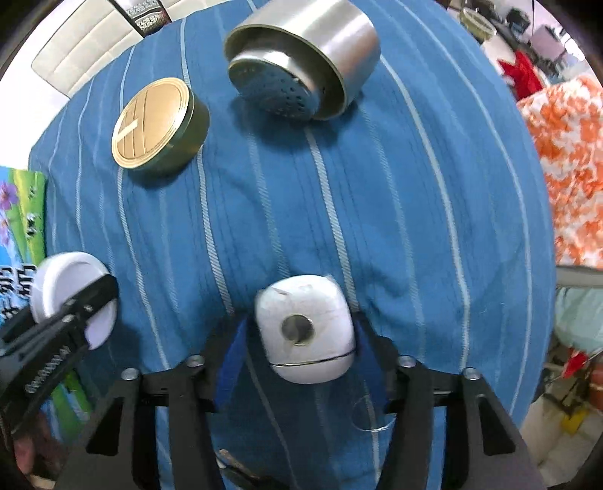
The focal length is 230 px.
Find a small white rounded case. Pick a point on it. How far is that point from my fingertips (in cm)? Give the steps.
Where the fingertips would meet: pixel (300, 319), depth ≈ 12.9 cm
Small white rounded case: pixel (305, 328), depth ≈ 9.8 cm
Ahead = object depth − fingertip depth = 9.8 − 12.9 = -3.1 cm
Right of the fingertips ≈ 0.2 cm
Down from the fingertips ≈ -0.5 cm
Straight-line distance = √(ahead² + right² + down²) = √((-3.1)² + 0.2² + (-0.5)²) = 3.1 cm
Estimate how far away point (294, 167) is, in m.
0.104
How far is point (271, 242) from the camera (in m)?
0.107
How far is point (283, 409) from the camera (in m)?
0.111
